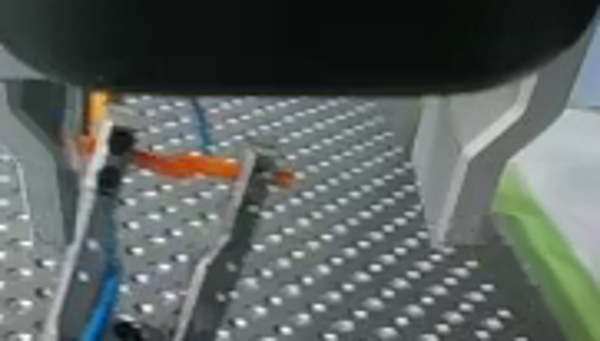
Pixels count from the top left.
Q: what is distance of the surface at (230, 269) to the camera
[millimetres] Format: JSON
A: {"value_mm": 179}
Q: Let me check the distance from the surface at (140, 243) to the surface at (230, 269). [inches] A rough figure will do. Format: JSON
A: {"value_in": 10}
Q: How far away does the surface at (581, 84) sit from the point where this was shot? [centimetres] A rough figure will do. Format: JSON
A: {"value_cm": 86}
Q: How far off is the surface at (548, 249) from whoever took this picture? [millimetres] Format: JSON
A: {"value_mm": 576}
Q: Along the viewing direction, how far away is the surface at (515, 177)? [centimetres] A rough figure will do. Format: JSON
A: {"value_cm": 66}
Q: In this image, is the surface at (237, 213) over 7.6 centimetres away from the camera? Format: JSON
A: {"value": true}
